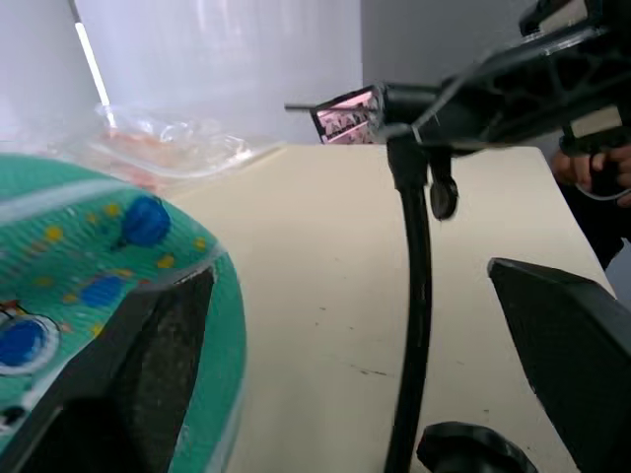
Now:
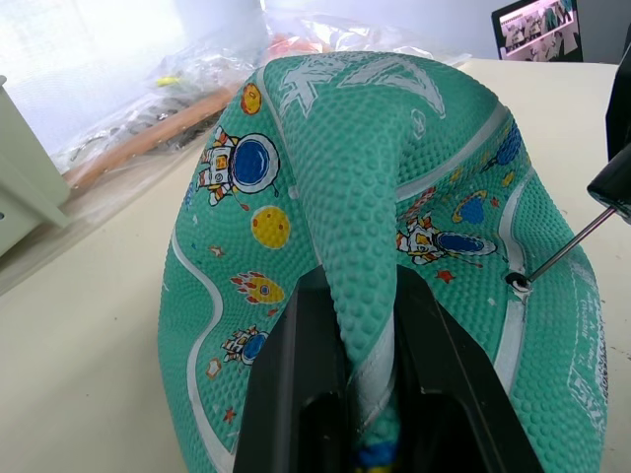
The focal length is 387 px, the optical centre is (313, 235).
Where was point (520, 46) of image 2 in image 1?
[339, 134]
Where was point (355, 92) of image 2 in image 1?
out of view
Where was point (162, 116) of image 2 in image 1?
out of view
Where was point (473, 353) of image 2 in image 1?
on the gripper
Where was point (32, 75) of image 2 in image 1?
out of view
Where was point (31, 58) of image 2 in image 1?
out of view
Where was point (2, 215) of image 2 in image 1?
out of view
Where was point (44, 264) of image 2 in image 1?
out of view
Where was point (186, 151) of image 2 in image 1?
out of view
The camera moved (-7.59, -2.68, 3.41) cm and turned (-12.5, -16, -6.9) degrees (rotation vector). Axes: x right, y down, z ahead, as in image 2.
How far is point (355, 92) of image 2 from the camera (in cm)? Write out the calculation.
Same point in image 1: out of view, so can't triangulate
Depth by eye ≈ 8.7 cm
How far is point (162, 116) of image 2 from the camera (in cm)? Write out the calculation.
Same point in image 1: out of view, so can't triangulate
Depth by eye ≈ 47.5 cm
